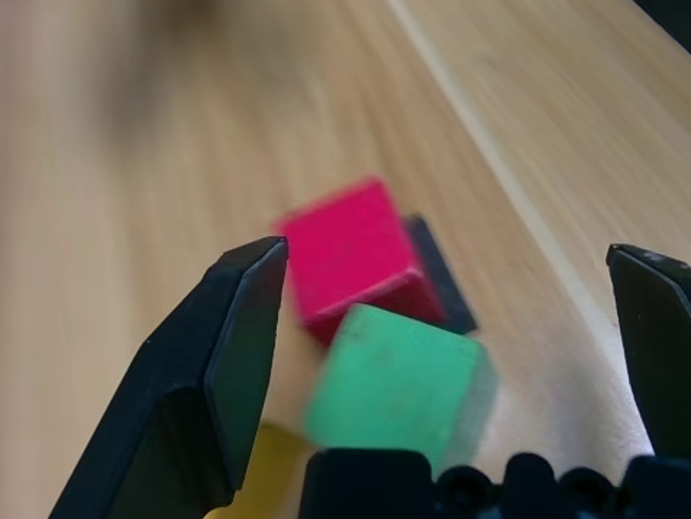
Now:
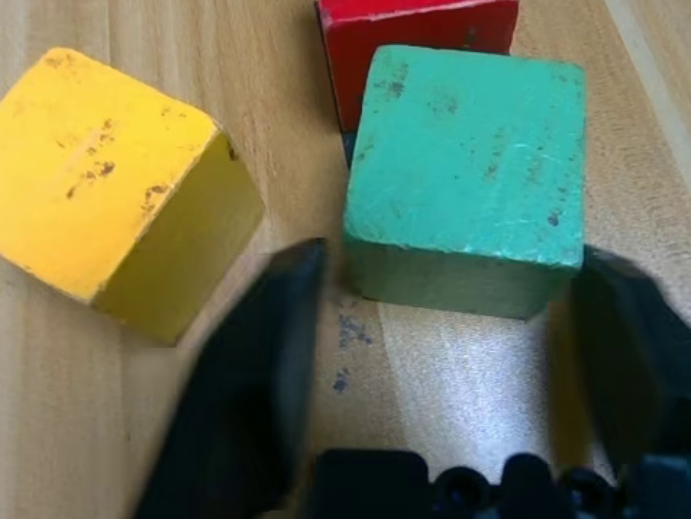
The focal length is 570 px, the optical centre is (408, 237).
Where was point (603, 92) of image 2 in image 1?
[525, 281]
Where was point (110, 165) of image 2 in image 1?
hidden
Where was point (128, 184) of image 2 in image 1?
hidden
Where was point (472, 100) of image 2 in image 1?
[385, 360]
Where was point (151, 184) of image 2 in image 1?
hidden
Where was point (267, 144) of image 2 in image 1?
[289, 383]
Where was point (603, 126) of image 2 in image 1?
[529, 310]
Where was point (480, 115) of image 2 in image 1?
[391, 370]
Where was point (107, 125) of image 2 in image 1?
hidden
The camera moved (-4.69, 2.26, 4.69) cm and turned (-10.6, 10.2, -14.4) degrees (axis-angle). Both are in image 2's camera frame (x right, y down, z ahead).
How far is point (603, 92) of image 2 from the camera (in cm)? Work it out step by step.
Match in image 1: (525, 281)
Lens distortion: small
With the camera's turn undone = (525, 281) rotated by (10.6, -10.2, 14.4) degrees = (422, 191)
Shift in x = 422 − 603 = -181 px
Pixels from centre = 422 − 408 = 14 px
Depth = (focal length × move right − pixels from centre × move ahead) ÷ shift = (570 × (-4.69) − 14 × 4.69) ÷ (-181) = (-2673.3 − 65.66) ÷ (-181) = -2738.96 ÷ (-181) = 15.1 cm
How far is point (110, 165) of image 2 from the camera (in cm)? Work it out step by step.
Match in image 1: hidden, so can't triangulate
Depth by eye ≈ 9.8 cm
